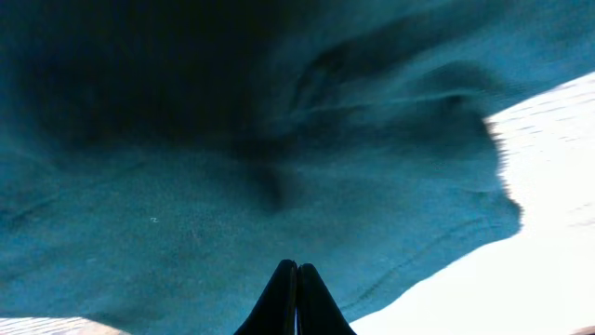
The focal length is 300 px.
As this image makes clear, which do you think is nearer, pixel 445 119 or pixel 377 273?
pixel 445 119

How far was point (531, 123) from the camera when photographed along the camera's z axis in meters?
0.10

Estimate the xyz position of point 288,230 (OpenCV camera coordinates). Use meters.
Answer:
(-0.004, 0.024, 0.116)

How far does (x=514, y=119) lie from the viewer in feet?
0.31

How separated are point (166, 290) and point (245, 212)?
60mm

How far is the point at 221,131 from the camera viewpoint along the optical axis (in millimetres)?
85

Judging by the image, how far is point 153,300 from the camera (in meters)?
0.14

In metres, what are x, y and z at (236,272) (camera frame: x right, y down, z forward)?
(-0.027, 0.044, 0.129)

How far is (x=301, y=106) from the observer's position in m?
0.08

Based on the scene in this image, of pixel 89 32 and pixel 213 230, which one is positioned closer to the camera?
pixel 89 32

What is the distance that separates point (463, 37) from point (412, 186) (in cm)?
5.1

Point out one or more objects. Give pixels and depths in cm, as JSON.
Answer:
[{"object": "dark cloth", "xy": [233, 187], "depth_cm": 9.8}]

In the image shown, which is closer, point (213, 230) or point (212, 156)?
point (212, 156)

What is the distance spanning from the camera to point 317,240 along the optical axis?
122 millimetres

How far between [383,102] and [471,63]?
0.03 metres

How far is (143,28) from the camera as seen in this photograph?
6.6 cm

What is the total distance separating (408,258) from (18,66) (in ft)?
0.49

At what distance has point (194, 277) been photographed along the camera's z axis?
128 millimetres
